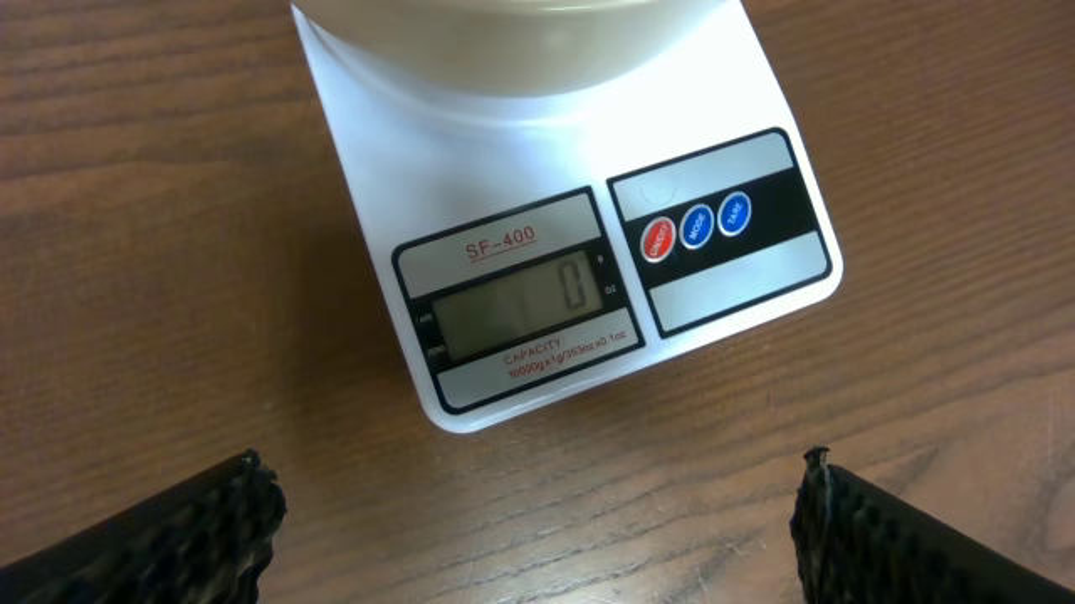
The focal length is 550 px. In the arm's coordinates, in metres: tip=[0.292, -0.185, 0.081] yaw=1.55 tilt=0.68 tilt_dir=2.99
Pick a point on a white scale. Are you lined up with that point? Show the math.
White scale: pixel (595, 220)
Spot straight below the gripper: (510, 459)
Offset right in the picture ≈ 0.024 m
Offset up in the picture ≈ 0.077 m
Picture right, in the arm's axes = (cos(yaw), sin(yaw)) = (cos(1.55), sin(1.55)) = (0.021, 1.000)
Picture up, in the arm's axes = (-sin(yaw), cos(yaw)) = (-1.000, 0.021)
Move = offset right * picture right + offset up * picture up = 0.024 * (0.021, 1.000) + 0.077 * (-1.000, 0.021) = (-0.076, 0.026) m
Goal = tip + move = (0.292, -0.185) + (-0.076, 0.026) = (0.216, -0.159) m
Length of the move = sqrt((-0.076)^2 + 0.026^2) = 0.080 m
Lined up (within 0.02 m)? 0.080 >= 0.02, so no
